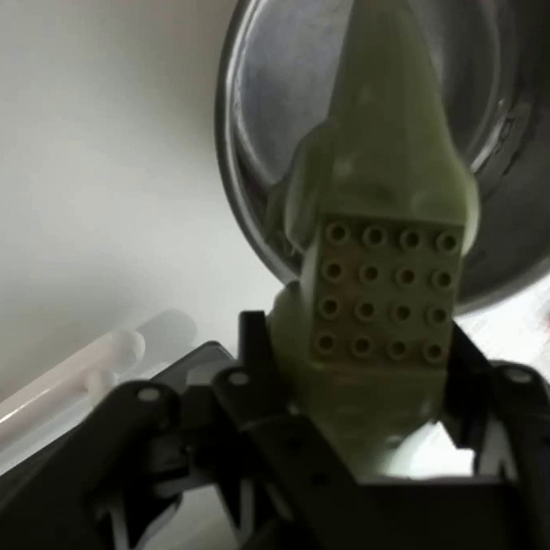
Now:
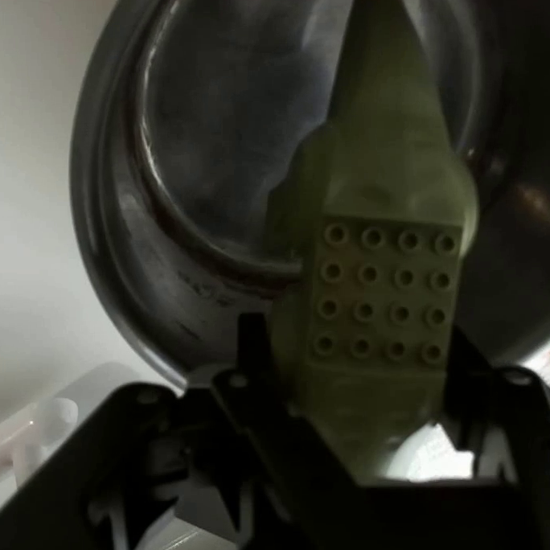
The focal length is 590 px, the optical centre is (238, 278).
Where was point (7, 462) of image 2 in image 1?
[82, 389]
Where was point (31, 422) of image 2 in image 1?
[107, 352]
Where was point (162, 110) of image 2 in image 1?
[245, 75]
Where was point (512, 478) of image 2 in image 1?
on the gripper
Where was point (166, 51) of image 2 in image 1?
[253, 26]
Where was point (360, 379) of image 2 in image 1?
moved
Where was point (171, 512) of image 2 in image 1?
on the gripper
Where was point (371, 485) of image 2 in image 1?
on the gripper
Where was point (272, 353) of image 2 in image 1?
on the gripper
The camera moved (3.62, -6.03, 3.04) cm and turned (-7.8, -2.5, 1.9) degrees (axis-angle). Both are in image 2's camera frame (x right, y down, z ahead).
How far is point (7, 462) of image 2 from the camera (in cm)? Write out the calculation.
Same point in image 1: (82, 389)
Lens distortion: small
Without the rotation = (82, 389) rotated by (7.8, 2.5, -1.9) degrees = (114, 311)
Shift in y = 311 - 462 = -151 px
Pixels from centre = 311 - 278 = 33 px
Depth = (focal length * move down - pixels from centre * move ahead) / shift = (590 * (-6.03) - 33 * 3.04) / (-151) = (-3557.7 - 100.32) / (-151) = -3658.02 / (-151) = 24.2 cm
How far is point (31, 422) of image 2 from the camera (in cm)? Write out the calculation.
Same point in image 1: (107, 352)
Lens distortion: small
Without the rotation = (107, 352) rotated by (7.8, 2.5, -1.9) degrees = (136, 275)
Shift in y = 275 - 422 = -147 px
Pixels from centre = 275 - 278 = -3 px
Depth = (focal length * move down - pixels from centre * move ahead) / shift = (590 * (-6.03) - (-3) * 3.04) / (-147) = (-3557.7 - (-9.12)) / (-147) = -3548.58 / (-147) = 24.1 cm
